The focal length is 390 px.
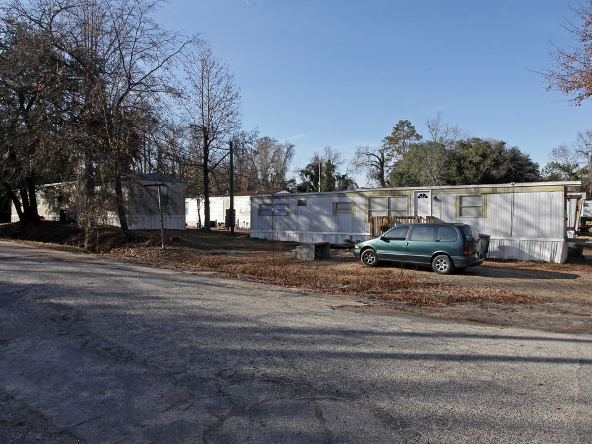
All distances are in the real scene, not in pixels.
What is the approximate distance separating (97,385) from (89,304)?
360 cm

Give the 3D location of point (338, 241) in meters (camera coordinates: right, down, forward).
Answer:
(2.20, 0.99, 19.88)

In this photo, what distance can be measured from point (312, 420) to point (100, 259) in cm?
1285

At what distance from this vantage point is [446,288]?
9554 millimetres

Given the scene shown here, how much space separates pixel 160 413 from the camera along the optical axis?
3308mm

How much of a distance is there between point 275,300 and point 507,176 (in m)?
36.6

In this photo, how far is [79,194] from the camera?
52.6 feet

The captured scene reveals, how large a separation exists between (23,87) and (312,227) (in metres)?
14.9

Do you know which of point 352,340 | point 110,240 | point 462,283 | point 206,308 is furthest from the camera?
point 110,240

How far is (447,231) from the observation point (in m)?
11.7

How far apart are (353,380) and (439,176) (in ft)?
121

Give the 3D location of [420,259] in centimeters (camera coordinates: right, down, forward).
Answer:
(389, 118, 1209)

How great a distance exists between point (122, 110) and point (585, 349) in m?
15.9

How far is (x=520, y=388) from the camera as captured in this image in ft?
12.7

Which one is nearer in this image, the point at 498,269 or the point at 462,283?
the point at 462,283

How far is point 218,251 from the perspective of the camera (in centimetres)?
1600

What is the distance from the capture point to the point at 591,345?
5384 mm

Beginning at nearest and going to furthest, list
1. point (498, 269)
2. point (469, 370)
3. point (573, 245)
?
point (469, 370) → point (498, 269) → point (573, 245)

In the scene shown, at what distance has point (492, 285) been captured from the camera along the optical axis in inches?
397

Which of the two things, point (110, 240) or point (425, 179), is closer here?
point (110, 240)

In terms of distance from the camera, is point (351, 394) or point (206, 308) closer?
point (351, 394)

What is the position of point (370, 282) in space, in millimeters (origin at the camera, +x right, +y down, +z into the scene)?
(1897, 1547, 9906)

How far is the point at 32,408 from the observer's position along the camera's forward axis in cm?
338
